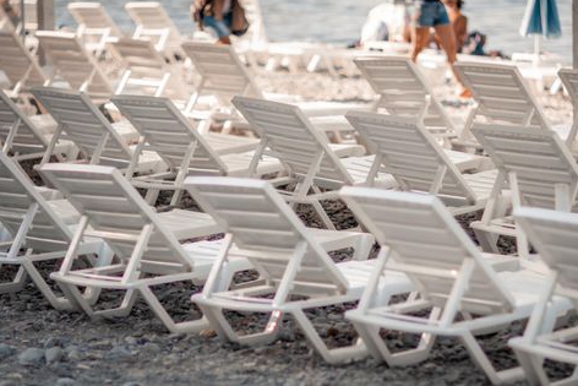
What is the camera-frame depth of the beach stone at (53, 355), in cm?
1082.0
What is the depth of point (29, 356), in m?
10.820
